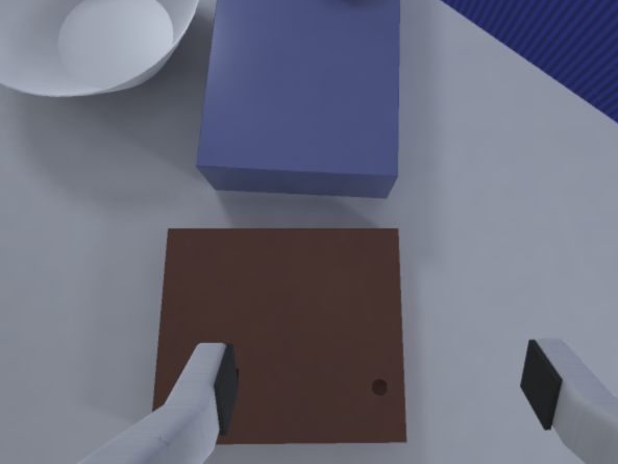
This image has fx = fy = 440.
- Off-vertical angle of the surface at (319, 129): 90°
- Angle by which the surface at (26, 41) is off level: 57°
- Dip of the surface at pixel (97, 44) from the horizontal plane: 0°
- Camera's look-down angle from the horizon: 79°
